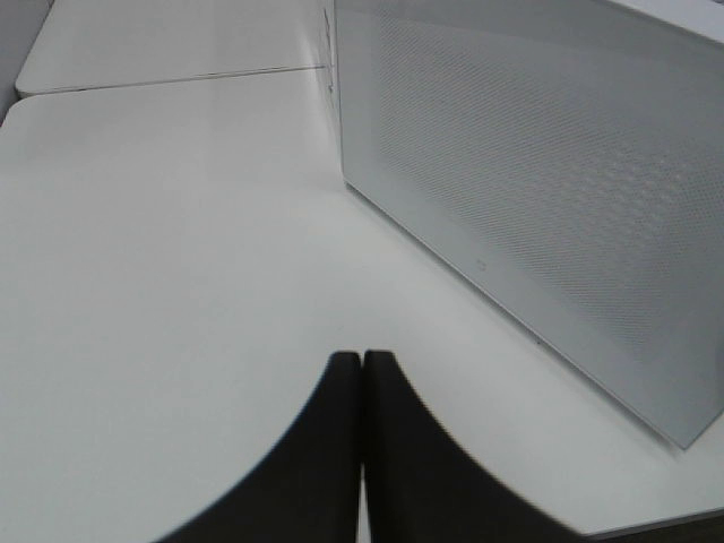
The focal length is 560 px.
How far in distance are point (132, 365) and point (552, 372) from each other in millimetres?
311

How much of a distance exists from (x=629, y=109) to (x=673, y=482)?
0.239 meters

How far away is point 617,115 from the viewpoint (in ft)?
0.916

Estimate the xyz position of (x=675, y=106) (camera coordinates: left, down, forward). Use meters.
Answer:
(-0.143, -0.063, 0.254)

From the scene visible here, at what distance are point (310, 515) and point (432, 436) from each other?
0.027m

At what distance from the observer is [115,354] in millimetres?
429

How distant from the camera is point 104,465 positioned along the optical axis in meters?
0.371

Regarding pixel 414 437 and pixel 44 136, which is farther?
pixel 44 136

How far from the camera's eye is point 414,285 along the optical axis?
1.528 ft

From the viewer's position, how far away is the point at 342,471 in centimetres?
7.4

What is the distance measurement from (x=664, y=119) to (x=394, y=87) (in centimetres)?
20.0

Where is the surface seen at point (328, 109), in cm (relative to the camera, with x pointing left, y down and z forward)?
(3.6, -16.0, 64.9)

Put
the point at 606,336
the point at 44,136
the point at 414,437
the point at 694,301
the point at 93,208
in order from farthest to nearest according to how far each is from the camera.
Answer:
the point at 44,136, the point at 93,208, the point at 606,336, the point at 694,301, the point at 414,437

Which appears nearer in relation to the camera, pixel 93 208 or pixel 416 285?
pixel 416 285

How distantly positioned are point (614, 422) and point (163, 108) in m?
0.564

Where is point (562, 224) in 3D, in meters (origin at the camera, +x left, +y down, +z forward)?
(-0.124, -0.014, 0.343)

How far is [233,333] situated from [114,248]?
0.153 m

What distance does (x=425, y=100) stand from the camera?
0.390 metres

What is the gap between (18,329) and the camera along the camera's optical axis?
0.448 m

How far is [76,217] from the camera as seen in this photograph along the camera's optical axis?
0.534 metres

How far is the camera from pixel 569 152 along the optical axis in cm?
31.3

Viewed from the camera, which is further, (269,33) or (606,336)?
(269,33)

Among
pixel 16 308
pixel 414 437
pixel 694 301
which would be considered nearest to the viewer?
pixel 414 437
